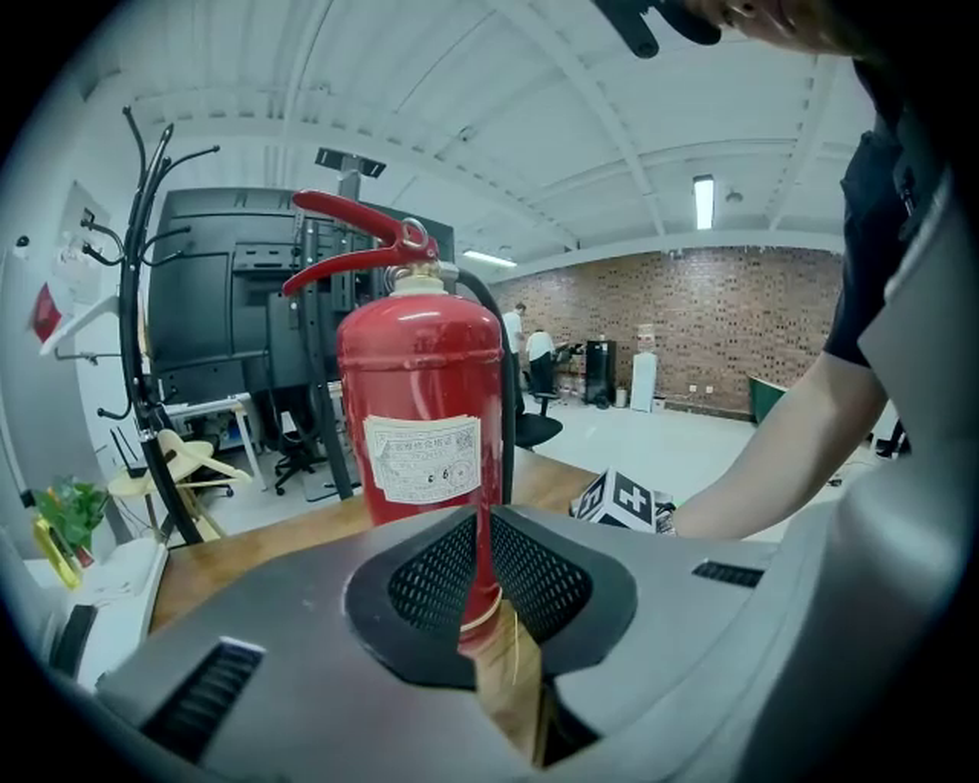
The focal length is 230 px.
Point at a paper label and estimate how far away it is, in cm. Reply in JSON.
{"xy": [421, 461], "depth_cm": 13.3}
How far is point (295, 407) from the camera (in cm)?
147.7
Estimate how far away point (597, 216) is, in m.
2.704
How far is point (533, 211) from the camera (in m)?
2.723
